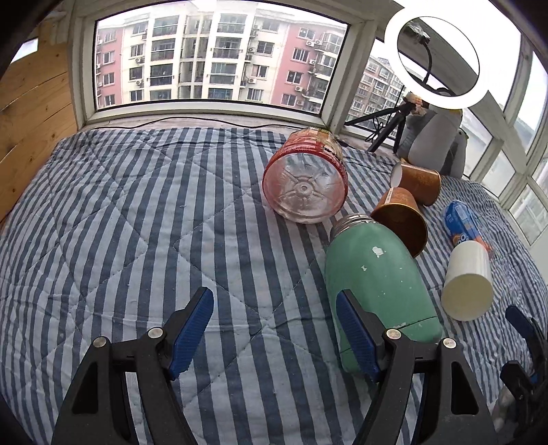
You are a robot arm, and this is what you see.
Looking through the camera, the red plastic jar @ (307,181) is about 7.5 in away.
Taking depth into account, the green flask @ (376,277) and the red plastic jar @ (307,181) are 4.3 in apart.
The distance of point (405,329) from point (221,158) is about 11.2 in.
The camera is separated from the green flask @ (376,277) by 4.7 in.
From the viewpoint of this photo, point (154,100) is 15.7 in away.
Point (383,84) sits 16.2 in from the camera.
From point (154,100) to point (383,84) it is 24.1 in.
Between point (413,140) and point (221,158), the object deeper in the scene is point (413,140).
